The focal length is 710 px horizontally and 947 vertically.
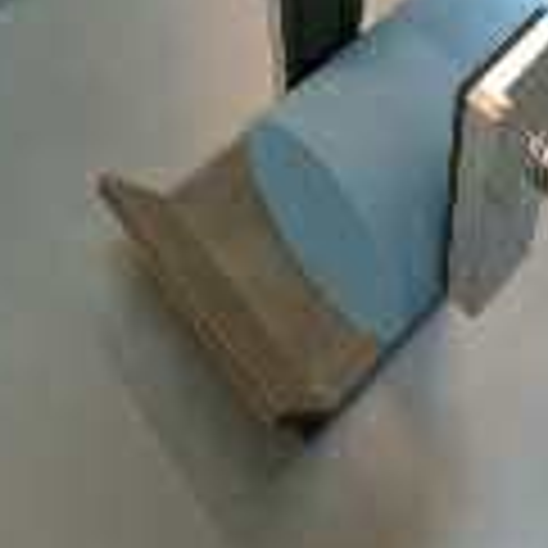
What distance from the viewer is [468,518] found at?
272mm

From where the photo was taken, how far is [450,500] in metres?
0.276

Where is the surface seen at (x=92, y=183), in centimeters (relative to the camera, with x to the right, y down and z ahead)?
(-8.9, -3.3, 36.7)

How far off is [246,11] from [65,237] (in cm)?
14.9

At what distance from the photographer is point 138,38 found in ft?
1.359

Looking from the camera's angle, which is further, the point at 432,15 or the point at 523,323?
the point at 523,323

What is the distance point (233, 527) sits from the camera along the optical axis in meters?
0.279

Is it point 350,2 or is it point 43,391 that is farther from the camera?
point 43,391

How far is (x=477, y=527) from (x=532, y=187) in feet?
0.588

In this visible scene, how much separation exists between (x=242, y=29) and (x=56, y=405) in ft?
0.635

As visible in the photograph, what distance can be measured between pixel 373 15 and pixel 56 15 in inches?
7.19

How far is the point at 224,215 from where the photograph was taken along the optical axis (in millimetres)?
343

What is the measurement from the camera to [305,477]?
0.286m

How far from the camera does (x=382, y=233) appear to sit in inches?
5.05

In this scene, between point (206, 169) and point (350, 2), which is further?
point (206, 169)

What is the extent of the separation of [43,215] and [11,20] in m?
0.117

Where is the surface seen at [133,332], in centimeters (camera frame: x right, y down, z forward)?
(-6.1, 2.0, 32.4)

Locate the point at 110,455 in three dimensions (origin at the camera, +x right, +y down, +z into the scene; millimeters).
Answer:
(-66, 56, 298)

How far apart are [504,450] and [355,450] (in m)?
0.063

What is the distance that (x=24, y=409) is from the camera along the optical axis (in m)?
0.311

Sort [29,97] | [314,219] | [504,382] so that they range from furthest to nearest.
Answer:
[29,97], [504,382], [314,219]

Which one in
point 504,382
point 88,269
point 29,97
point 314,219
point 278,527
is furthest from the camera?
point 29,97

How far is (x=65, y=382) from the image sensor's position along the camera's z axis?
31.5cm
